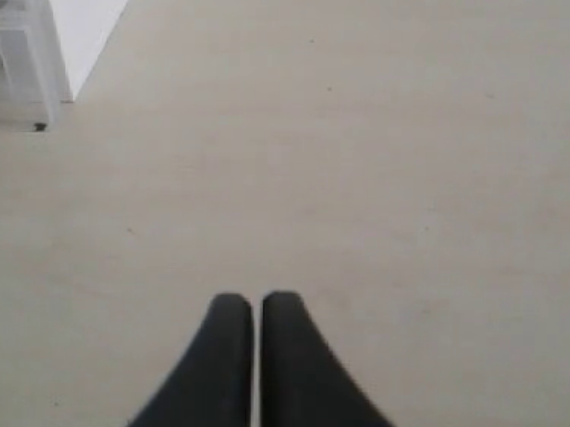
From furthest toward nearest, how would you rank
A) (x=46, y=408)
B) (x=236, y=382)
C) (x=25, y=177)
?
(x=25, y=177) → (x=46, y=408) → (x=236, y=382)

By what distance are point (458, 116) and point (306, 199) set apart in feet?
0.383

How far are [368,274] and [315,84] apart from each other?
16.8 cm

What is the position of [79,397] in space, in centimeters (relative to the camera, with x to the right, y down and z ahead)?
(-7.8, 7.0, 29.3)

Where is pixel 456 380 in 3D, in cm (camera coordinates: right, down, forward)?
(6.5, 6.3, 29.5)

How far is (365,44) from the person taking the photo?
505mm

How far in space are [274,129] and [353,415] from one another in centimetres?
35.3

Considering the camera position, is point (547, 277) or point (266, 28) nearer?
point (547, 277)

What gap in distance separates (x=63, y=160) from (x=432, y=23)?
276 mm

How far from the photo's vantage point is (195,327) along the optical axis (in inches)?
12.50

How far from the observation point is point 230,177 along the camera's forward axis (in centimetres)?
39.5

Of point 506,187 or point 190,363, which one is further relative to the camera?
point 506,187

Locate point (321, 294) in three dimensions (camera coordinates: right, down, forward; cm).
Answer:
(1.6, 3.5, 32.9)

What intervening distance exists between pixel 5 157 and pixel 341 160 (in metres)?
0.188

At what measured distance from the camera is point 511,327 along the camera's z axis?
0.314m

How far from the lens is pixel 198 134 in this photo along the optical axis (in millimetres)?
427

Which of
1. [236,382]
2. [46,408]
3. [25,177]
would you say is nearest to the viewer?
[236,382]

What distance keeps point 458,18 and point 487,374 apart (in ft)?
1.022

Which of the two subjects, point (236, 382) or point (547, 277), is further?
point (547, 277)

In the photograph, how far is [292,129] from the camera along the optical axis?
428 mm

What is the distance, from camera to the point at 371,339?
1.018 ft

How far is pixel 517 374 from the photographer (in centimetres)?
29.7

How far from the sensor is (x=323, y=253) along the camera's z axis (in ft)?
1.145
